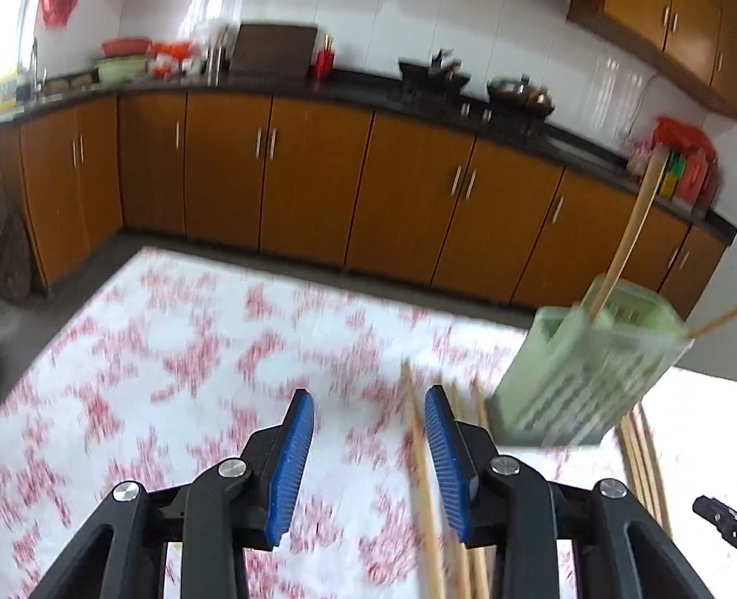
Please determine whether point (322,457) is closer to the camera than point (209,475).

No.

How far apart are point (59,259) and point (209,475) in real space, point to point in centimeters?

157.1 centimeters.

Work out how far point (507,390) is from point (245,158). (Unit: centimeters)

131.2 centimeters.

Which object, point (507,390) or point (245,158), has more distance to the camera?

Point (245,158).

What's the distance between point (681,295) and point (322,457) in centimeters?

202.0 centimeters.

